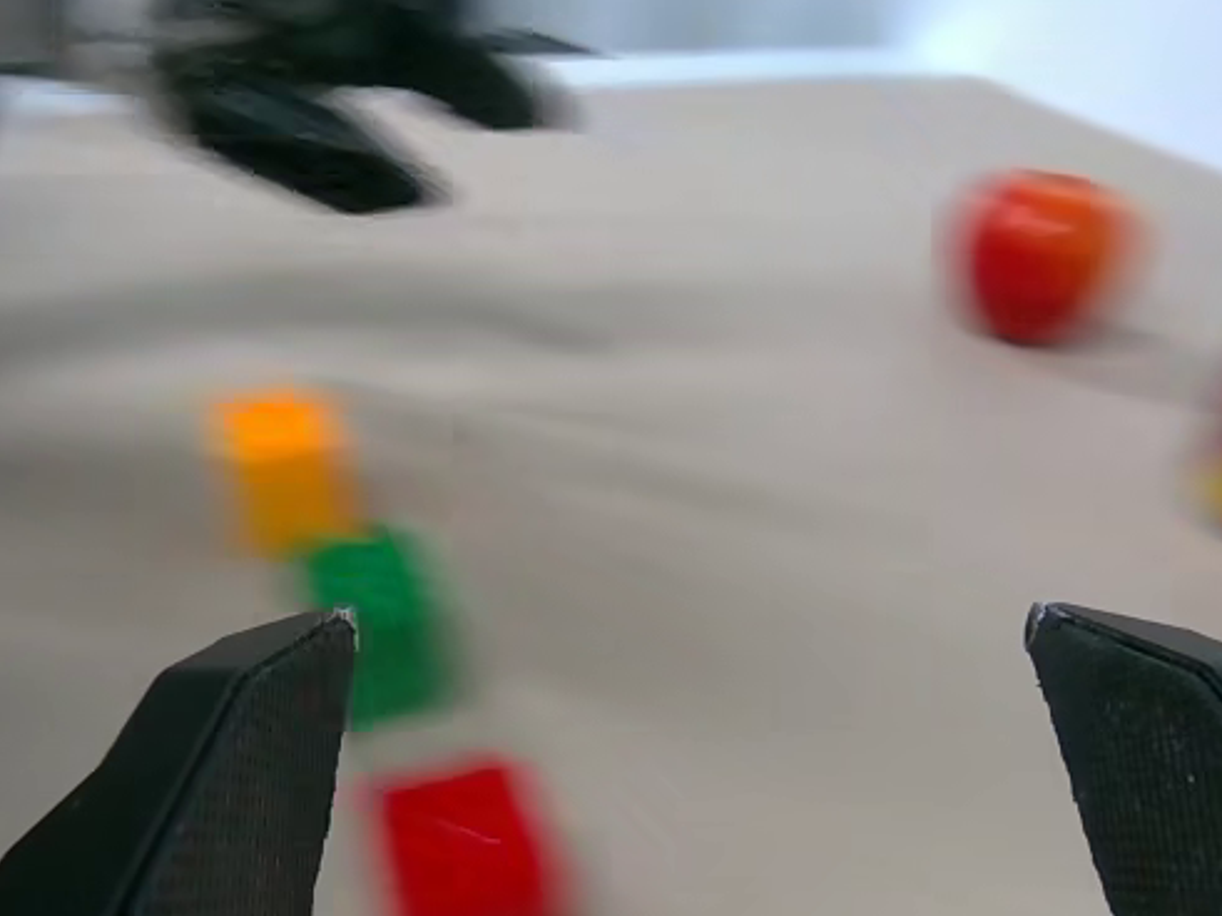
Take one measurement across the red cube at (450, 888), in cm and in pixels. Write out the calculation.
Physical span ≈ 2.8 cm
Edges: (391, 900), (554, 867)
Apparent span = √((554 - 391)² + (900 - 867)²) = 166 px
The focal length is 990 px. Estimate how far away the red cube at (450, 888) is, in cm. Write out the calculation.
Distance = focal length × physical span / apparent span = 990 × 2.8 / 166 = 16.7 cm
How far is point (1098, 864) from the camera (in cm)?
9.0
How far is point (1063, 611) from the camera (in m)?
0.095
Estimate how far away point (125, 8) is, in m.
0.271
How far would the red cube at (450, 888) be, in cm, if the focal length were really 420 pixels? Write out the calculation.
Distance = focal length × physical span / apparent span = 420 × 2.8 / 166 = 7.1 cm
